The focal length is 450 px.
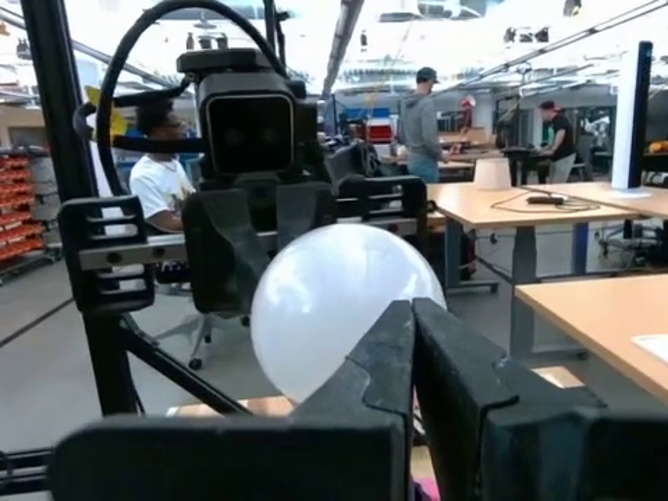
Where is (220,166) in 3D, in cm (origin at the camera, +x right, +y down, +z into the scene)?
(-5.3, -4.0, 21.5)

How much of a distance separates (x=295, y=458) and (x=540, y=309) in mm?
1082

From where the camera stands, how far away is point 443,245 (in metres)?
2.76

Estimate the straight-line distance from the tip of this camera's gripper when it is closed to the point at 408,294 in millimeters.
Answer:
15

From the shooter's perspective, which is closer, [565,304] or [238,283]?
[238,283]

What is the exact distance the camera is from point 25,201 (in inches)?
162.53

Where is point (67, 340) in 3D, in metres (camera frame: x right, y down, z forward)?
(-1.579, 0.534, 2.771)

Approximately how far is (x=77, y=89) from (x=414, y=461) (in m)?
0.64

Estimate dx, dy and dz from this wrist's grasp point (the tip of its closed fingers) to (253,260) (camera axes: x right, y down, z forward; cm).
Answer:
(-5.3, -1.3, 9.4)

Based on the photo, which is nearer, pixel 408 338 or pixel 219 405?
pixel 408 338

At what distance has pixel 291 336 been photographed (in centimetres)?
12.2

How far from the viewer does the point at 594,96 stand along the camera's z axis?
4605 millimetres

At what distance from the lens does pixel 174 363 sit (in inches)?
24.66

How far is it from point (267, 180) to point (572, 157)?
4.57m

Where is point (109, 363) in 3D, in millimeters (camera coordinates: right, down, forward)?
(-292, 148, 606)

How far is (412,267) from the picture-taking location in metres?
0.13

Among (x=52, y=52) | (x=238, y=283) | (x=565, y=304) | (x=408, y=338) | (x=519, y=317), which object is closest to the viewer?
(x=408, y=338)

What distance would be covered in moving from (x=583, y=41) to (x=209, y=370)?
15.682 ft

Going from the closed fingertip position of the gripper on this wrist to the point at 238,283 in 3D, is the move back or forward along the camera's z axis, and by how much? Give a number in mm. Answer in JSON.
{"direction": "forward", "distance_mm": 107}

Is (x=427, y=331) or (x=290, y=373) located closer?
(x=427, y=331)

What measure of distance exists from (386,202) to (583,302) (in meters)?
0.92

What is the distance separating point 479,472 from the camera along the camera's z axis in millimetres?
61

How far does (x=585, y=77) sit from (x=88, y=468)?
5.58 m

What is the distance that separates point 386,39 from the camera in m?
4.56

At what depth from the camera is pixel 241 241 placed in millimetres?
209

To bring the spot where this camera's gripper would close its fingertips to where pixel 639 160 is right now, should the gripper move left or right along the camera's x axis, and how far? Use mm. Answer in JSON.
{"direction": "right", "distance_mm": 1734}

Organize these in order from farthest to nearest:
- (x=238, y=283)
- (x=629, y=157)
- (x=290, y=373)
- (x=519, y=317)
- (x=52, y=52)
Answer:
1. (x=629, y=157)
2. (x=519, y=317)
3. (x=52, y=52)
4. (x=238, y=283)
5. (x=290, y=373)
